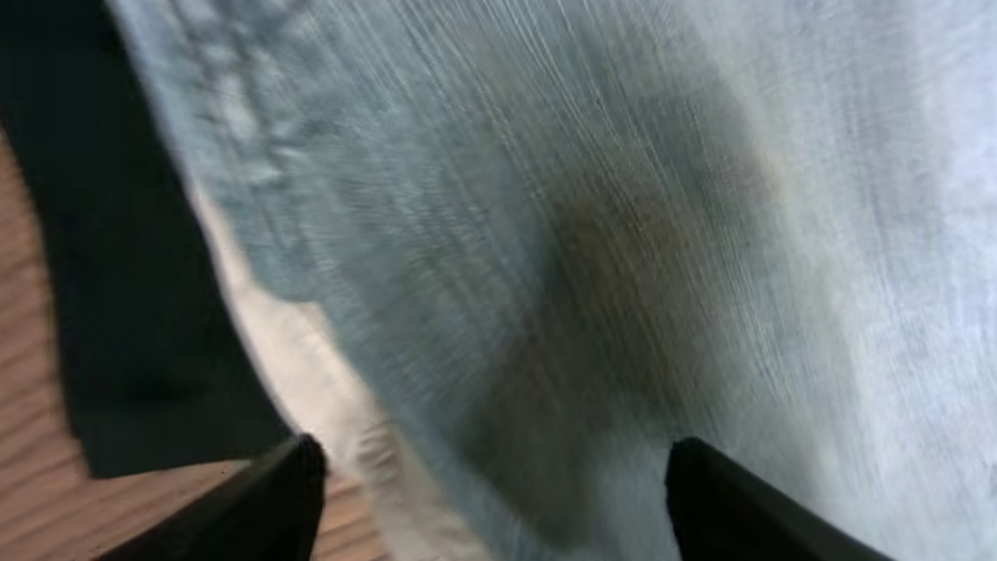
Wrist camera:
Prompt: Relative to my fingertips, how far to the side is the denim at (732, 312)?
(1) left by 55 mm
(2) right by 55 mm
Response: 2

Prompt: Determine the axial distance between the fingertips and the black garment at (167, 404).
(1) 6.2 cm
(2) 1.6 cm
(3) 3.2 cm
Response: 1

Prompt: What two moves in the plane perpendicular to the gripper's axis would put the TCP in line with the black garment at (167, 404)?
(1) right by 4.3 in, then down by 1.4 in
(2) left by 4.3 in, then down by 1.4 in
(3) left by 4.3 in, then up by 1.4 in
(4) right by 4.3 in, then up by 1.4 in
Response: 2

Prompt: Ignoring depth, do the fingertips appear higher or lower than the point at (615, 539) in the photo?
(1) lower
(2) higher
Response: 2

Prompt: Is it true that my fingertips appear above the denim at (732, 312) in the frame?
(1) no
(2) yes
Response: 1

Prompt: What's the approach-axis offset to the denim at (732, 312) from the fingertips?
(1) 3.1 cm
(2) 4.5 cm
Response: 1

